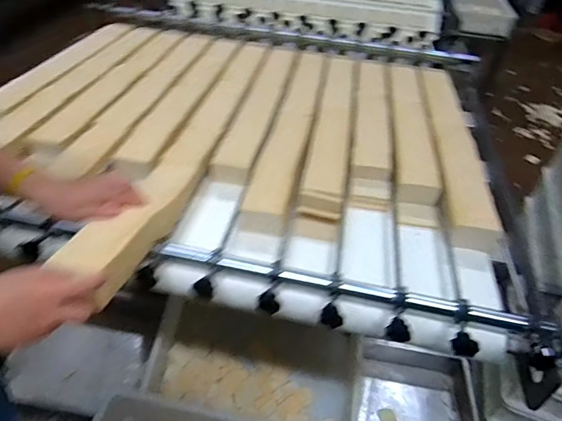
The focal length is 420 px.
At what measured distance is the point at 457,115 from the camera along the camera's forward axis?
3.302 feet

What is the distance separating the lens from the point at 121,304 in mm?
1621

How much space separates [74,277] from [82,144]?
47.4cm

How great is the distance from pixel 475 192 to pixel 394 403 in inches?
38.91

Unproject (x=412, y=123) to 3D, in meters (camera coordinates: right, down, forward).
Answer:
(0.302, -0.202, 0.962)

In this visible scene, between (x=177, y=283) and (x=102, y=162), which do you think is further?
(x=102, y=162)

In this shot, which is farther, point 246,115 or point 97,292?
point 246,115

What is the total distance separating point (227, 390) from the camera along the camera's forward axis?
4.699ft

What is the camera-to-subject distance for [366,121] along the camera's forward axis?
95.5 cm

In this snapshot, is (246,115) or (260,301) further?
(246,115)

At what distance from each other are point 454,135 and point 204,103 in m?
0.574

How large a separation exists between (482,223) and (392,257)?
0.172 m

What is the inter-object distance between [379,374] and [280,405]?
1.297 feet

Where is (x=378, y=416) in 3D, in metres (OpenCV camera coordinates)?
(0.323, 0.681, 1.466)

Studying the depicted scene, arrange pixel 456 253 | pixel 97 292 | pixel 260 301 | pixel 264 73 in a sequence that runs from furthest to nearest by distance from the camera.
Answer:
pixel 264 73 > pixel 456 253 > pixel 260 301 > pixel 97 292

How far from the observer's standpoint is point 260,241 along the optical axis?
714 mm

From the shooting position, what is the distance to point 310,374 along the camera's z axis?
1451 millimetres

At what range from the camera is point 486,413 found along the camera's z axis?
55.62 inches

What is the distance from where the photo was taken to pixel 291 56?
45.74 inches

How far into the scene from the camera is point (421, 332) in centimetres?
64.3

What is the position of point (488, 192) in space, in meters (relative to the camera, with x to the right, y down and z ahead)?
(0.376, -0.033, 0.771)

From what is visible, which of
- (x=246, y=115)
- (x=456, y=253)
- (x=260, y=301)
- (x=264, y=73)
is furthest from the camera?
(x=264, y=73)

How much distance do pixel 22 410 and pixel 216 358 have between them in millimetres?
615
